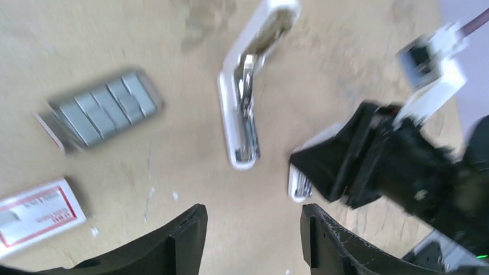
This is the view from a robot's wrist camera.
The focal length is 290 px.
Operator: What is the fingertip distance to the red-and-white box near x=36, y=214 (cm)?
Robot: about 16.9 centimetres
